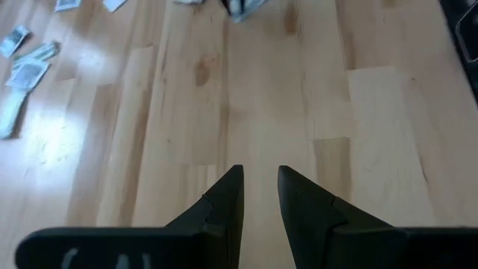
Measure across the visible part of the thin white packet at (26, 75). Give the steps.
Physical span: about 5.3 cm
Edges: (18, 88), (38, 59)
Apparent span = sqrt((38 - 18)^2 + (88 - 59)^2) = 35 px
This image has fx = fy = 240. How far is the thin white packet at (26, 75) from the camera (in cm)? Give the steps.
Distance from the camera = focal length * physical span / apparent span = 240 * 5.3 / 35 = 36.3 cm
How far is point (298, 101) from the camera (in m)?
0.244
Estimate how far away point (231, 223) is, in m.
0.063
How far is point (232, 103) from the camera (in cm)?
26.2
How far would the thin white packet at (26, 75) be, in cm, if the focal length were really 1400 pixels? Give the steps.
Distance from the camera = focal length * physical span / apparent span = 1400 * 5.3 / 35 = 212.0 cm
